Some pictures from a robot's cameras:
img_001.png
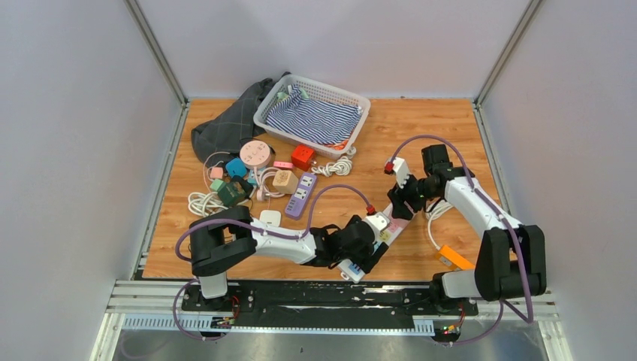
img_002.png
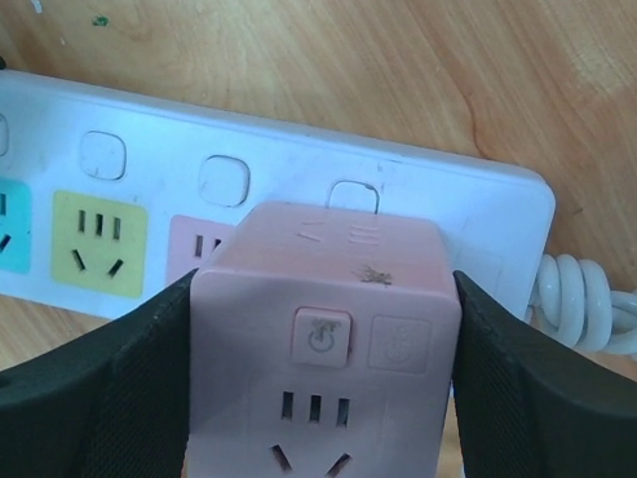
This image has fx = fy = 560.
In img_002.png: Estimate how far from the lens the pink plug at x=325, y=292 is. It's 11.8cm away.
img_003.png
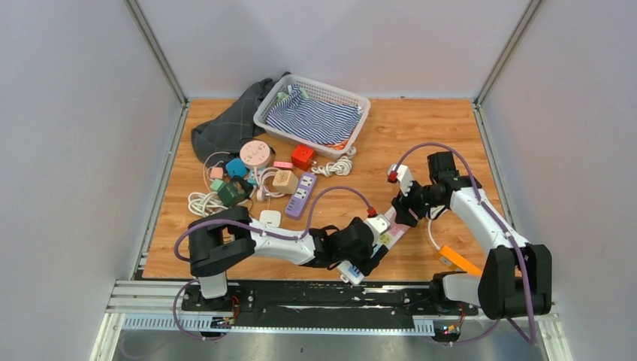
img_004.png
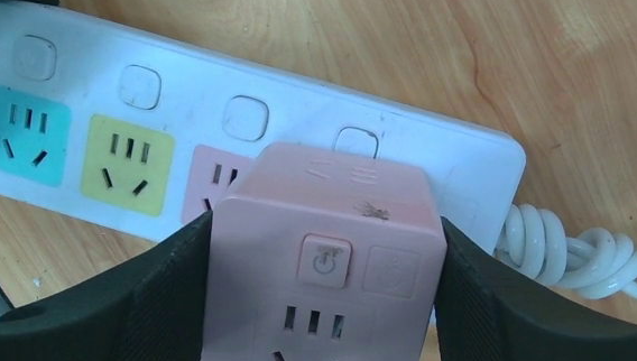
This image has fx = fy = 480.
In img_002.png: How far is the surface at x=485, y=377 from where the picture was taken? I'd estimate 10.1cm.
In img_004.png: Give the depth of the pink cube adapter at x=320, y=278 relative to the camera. About 12.4cm from the camera.
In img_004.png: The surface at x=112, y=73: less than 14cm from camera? no
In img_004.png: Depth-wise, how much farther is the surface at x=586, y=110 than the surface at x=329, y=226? Around 7.4cm, I think.
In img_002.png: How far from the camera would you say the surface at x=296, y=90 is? 19.6cm, roughly.
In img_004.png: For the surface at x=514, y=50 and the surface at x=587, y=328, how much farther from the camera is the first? by 12.8cm
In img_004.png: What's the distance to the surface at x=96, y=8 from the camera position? 20.7cm, roughly.
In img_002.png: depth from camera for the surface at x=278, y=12 It's roughly 18.9cm from the lens.
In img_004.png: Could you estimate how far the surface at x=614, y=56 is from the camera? That's 18.8cm.
